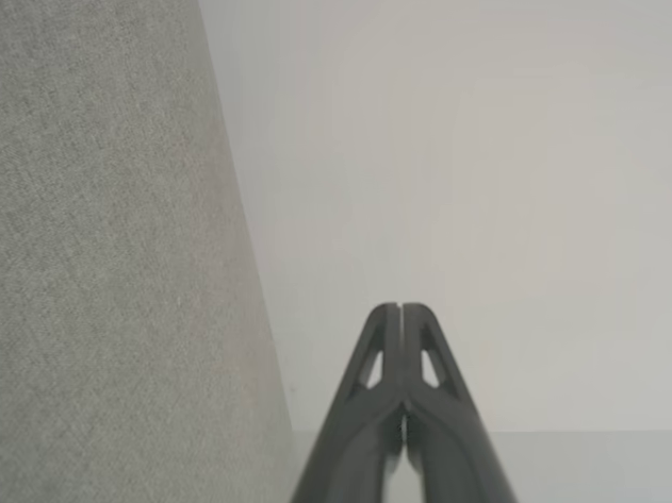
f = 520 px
Q1. Is point (35, 272) nearer the camera than point (171, 214), or is it the reverse?
A. point (35, 272)
B. point (171, 214)
A1. A

Q2. Depth of point (143, 74) from the viewer?
A. 26.1 cm
B. 5.7 cm
C. 9.5 cm
D. 15.7 cm
A2. A

Q3. depth check: point (110, 160) beyond point (199, 346)?
A. No
B. Yes
A3. A

Q4. Can you tell how far point (191, 392) is from the camera?
A. 4.8 cm
B. 29.9 cm
C. 8.8 cm
D. 16.2 cm
A4. B

Q5. Is point (209, 502) more than 13 cm from where the picture was taken?
A. Yes
B. No
A5. A

Q6. Between point (110, 160) and point (199, 346), what's the distance?
A. 12.1 cm
B. 2.7 cm
C. 5.7 cm
D. 25.6 cm
A6. A

Q7. how far is it point (191, 392) to point (209, 502)
A. 7.3 cm
B. 11.6 cm
C. 4.6 cm
D. 18.5 cm
A7. A

Q8. I need the actual distance from point (143, 74) to point (35, 272), not the on-screen one.
A. 18.8 cm
B. 31.1 cm
C. 11.4 cm
D. 6.9 cm
A8. C

